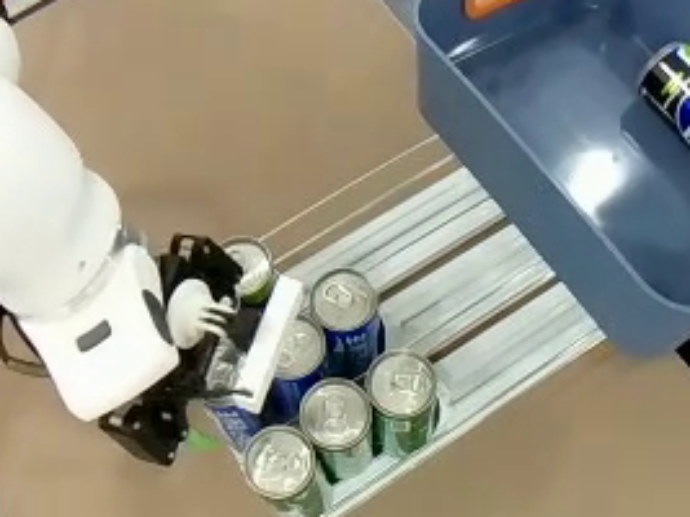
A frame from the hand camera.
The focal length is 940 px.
1. Find the distance between the dispenser at (461, 280) and the camera.
A) 843 millimeters
B) 483 millimeters
C) 1471 millimeters
A
2. How far is the spot at pixel (430, 458) from me, looking through this camera?
A) 382 millimeters
B) 778 millimeters
B
3. Between the spot at pixel (179, 316) and the dispenser at (461, 280), what's the distance?
A) 204 millimeters
B) 382 millimeters
B
4. Which is farther from the spot the photo was taken from, the spot at pixel (68, 495) or the spot at pixel (133, 355)?
A) the spot at pixel (68, 495)
B) the spot at pixel (133, 355)
A
5. The spot at pixel (352, 197) is how far from the camera?
A) 892 millimeters
B) 309 millimeters
C) 525 millimeters
D) 182 millimeters
A
